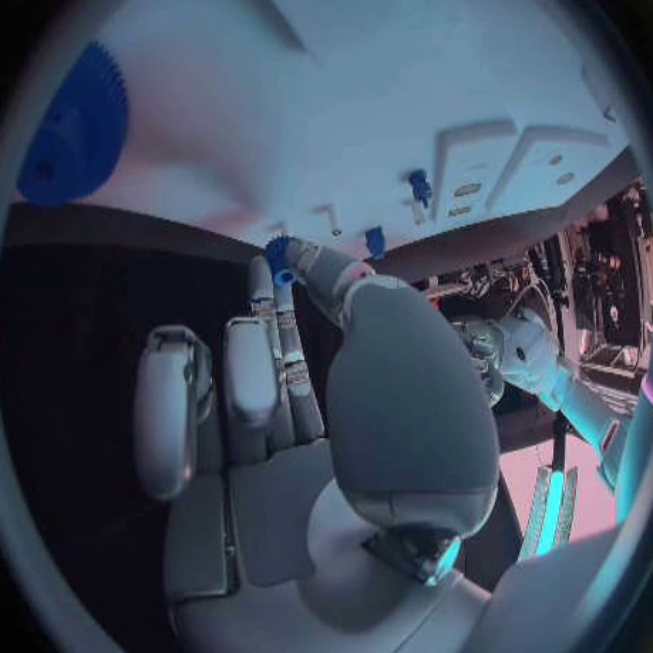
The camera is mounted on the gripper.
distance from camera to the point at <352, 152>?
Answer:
9.1 cm, roughly.
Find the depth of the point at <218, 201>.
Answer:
The point at <218, 201> sits about 9.9 cm away.
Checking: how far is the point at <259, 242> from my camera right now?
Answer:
Somewhere near 15.9 cm.
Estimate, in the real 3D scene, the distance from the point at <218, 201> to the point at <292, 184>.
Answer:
I get 4.7 cm.
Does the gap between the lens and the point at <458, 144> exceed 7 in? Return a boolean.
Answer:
False
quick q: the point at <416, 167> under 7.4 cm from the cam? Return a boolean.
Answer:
False
